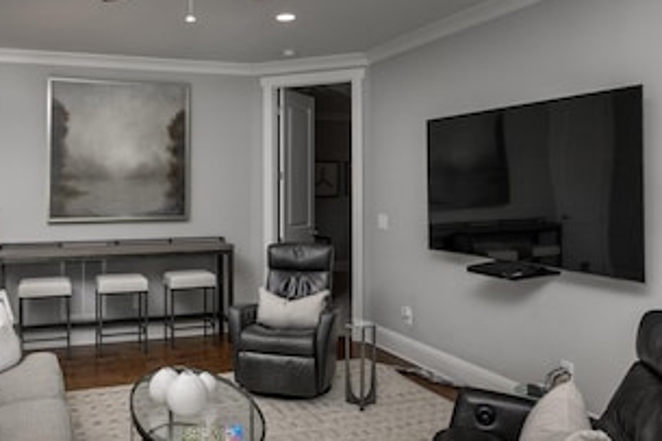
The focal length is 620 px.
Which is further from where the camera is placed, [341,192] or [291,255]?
[341,192]

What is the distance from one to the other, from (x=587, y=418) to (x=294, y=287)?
2.57 metres

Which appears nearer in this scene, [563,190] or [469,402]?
[469,402]

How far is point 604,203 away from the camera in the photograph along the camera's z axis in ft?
11.0

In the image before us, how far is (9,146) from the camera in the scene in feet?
16.5

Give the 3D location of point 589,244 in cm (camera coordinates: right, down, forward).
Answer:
(130, 12, 344)

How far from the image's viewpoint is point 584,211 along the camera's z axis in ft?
11.3

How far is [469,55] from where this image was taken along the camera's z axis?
14.4 ft

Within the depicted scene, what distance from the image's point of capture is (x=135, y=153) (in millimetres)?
5450

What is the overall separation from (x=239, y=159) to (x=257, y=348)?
248 centimetres

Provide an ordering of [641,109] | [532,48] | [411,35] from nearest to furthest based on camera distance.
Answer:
[641,109] < [532,48] < [411,35]

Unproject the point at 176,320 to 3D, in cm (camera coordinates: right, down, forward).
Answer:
(-145, 93, 565)

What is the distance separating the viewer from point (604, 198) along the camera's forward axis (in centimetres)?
334

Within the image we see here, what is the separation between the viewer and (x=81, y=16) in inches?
157

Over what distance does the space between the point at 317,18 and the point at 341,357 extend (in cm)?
258

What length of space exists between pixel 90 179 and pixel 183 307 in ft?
4.80

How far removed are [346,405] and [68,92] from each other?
3.52 metres

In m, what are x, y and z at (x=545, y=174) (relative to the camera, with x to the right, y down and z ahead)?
(1.16, -0.26, 3.64)

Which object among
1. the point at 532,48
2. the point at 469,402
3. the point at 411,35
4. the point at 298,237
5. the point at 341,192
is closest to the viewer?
the point at 469,402

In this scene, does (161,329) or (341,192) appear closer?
(161,329)

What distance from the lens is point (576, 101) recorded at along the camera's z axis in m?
3.45

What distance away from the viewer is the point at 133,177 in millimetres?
5468

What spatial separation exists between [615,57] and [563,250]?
1036 mm
